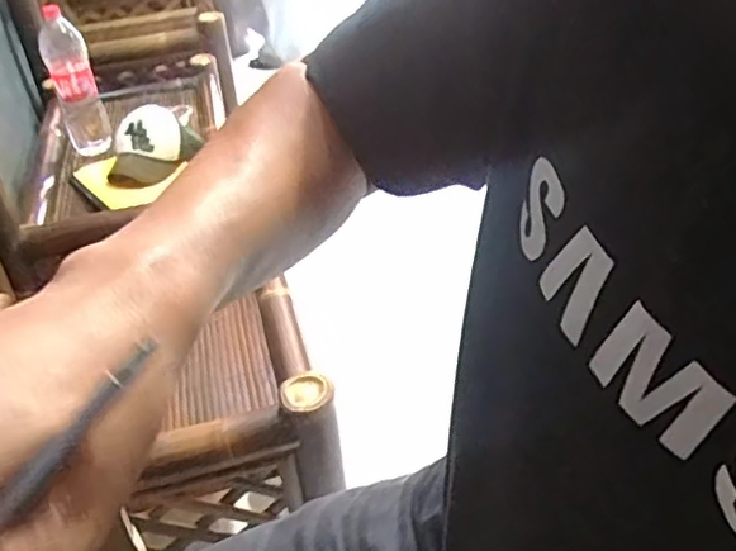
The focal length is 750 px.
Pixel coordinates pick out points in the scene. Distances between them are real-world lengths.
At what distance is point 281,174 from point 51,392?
17.6 centimetres

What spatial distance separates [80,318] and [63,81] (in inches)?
55.47

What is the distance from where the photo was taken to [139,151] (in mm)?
1424

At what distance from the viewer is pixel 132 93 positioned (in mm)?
1761

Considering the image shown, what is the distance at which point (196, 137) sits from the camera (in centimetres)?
156.8

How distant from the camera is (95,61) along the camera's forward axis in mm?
1775

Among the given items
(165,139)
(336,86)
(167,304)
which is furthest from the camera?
(165,139)

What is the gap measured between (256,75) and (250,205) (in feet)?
7.758

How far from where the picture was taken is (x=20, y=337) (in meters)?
0.204

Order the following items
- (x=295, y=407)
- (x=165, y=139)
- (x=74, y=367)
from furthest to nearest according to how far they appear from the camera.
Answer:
(x=165, y=139) → (x=295, y=407) → (x=74, y=367)

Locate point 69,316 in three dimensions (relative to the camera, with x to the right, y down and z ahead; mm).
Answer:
(-87, 12, 219)

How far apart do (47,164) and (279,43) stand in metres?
1.297

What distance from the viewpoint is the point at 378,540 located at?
1.927 ft

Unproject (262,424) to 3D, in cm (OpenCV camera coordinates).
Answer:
(-12.5, 17.7, 89.4)

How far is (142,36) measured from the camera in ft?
6.265

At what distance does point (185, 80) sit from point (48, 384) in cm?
169.1

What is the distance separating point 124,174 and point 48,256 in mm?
266

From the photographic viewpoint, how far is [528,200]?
0.974 ft

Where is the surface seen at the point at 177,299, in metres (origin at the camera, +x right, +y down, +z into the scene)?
(-0.061, 0.008, 0.239)

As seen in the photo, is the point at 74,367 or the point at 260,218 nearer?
the point at 74,367

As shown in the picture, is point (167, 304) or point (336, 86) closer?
point (167, 304)

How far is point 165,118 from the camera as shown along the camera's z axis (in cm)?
150.0

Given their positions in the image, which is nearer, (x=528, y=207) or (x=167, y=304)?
(x=167, y=304)
